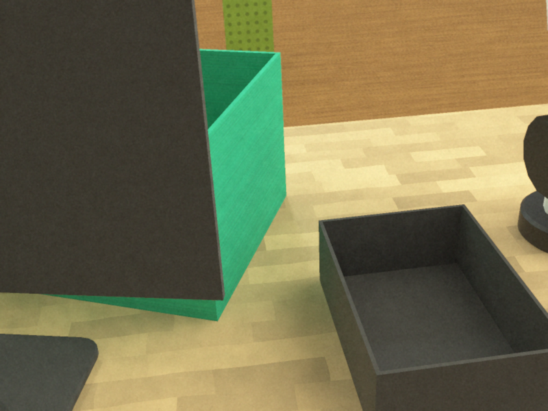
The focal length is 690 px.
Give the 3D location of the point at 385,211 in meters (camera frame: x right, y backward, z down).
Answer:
(0.159, -0.978, 0.008)

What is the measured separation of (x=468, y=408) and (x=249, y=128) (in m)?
0.401

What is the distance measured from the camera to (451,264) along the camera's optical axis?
2.803 ft

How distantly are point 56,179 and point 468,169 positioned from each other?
0.711m

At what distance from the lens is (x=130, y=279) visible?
596 millimetres

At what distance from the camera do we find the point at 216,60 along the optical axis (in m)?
0.948

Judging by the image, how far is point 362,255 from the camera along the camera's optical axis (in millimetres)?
830

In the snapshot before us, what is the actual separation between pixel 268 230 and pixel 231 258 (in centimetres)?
14.7

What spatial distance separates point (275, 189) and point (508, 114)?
0.533m

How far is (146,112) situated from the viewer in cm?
51.4

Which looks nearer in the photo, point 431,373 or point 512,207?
point 431,373

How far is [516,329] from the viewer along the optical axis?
70.3 centimetres

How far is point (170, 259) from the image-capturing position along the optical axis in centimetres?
58.0

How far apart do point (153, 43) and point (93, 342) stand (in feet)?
1.274

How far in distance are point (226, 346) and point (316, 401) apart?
125 mm

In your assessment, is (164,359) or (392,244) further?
(392,244)

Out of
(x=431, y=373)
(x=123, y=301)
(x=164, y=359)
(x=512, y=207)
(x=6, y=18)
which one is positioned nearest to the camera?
(x=6, y=18)

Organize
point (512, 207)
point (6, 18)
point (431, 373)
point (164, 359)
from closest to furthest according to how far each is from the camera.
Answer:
point (6, 18), point (431, 373), point (164, 359), point (512, 207)

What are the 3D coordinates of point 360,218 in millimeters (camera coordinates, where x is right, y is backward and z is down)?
(101, -804, 16)

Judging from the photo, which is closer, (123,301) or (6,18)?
(6,18)

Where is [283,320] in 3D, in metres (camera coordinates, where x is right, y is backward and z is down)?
(0.011, -0.780, 0.131)

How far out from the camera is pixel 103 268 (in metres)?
0.593

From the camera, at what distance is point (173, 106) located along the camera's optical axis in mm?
509
